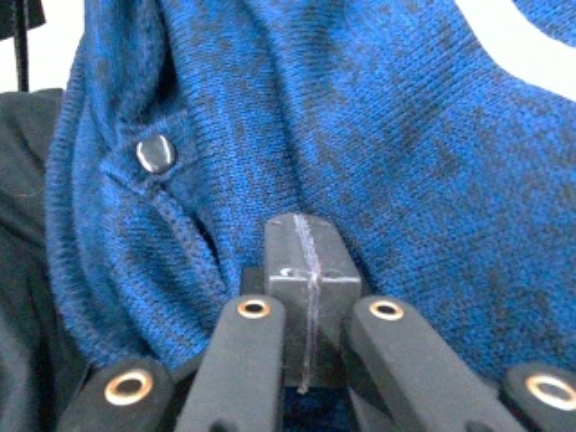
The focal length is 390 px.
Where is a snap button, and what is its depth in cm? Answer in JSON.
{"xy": [155, 150], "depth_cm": 14.3}
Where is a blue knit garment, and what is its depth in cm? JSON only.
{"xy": [357, 112], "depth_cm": 12.6}
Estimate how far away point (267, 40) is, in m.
0.138
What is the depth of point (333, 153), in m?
0.127
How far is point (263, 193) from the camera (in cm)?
13.0
